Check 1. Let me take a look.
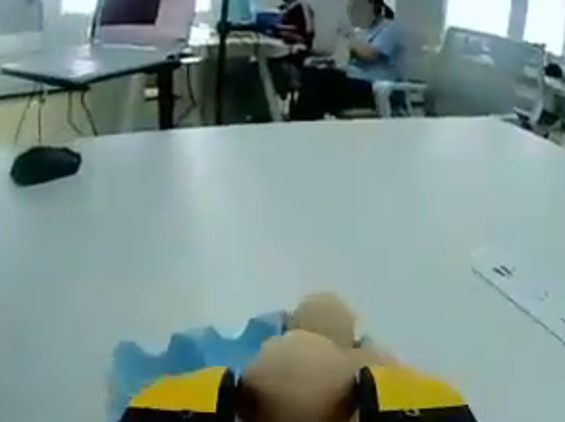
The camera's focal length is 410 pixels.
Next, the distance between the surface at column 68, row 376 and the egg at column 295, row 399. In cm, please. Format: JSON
{"estimate_cm": 19}

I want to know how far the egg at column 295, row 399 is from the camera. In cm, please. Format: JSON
{"estimate_cm": 10}

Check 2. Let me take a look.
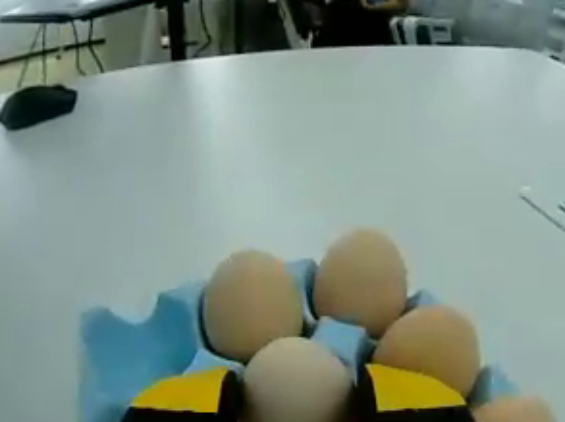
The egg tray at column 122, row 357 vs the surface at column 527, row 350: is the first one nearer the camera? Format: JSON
{"estimate": true}

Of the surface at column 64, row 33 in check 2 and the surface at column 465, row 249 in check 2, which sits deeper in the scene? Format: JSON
{"estimate": "surface at column 64, row 33 in check 2"}

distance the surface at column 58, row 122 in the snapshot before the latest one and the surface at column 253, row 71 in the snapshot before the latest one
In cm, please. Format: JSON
{"estimate_cm": 201}

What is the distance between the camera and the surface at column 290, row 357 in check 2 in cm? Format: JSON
{"estimate_cm": 11}

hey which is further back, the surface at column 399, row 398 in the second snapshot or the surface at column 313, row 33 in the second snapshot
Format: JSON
{"estimate": "surface at column 313, row 33 in the second snapshot"}

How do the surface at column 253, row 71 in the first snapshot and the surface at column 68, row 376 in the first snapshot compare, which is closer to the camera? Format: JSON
{"estimate": "surface at column 68, row 376 in the first snapshot"}

